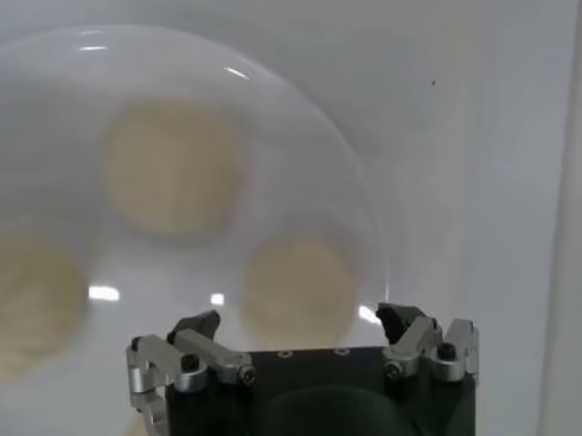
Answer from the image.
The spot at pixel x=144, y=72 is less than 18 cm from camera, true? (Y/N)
N.
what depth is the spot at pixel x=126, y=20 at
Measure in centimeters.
About 24.0 cm.
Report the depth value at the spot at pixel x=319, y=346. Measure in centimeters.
About 28.2 cm.
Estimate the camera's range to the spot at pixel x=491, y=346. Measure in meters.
About 0.339 m.
